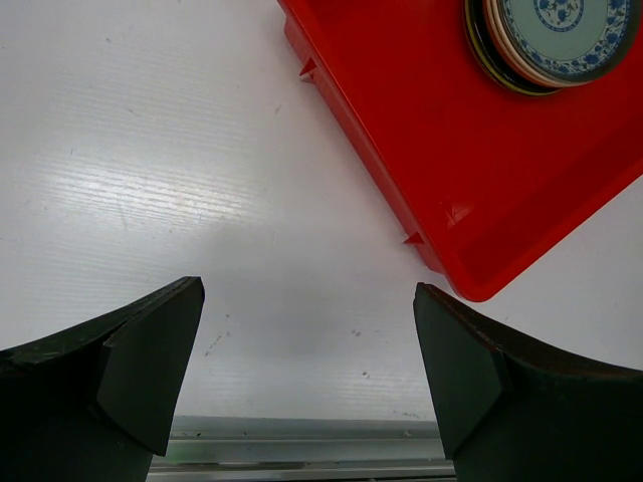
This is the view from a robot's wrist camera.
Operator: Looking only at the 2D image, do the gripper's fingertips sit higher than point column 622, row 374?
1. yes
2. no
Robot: 1. yes
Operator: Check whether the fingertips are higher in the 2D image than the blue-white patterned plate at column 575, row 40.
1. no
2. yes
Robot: 1. no
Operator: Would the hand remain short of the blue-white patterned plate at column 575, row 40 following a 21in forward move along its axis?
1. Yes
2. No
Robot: 2. No
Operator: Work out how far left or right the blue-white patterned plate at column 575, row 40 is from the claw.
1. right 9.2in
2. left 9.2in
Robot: 1. right 9.2in
